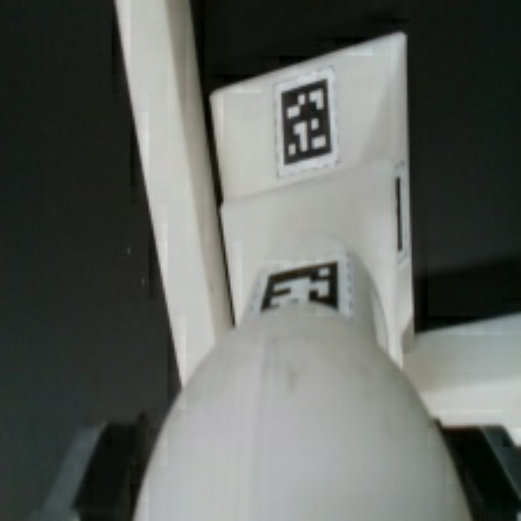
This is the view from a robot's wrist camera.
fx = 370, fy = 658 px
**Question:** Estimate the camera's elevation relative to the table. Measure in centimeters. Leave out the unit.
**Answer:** 17.8

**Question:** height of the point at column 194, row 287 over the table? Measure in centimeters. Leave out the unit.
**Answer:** 2.9

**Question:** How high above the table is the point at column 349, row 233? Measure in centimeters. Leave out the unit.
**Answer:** 6.4

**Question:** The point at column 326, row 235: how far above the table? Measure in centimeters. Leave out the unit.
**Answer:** 6.4

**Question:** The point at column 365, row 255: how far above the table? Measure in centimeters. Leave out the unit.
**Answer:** 6.4

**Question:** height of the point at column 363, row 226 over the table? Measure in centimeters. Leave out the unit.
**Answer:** 6.4

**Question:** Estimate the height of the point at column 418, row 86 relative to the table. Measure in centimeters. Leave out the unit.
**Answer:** 0.0

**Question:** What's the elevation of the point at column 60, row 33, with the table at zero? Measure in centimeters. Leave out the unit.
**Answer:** 0.0

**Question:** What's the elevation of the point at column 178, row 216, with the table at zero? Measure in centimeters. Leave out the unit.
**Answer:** 2.9

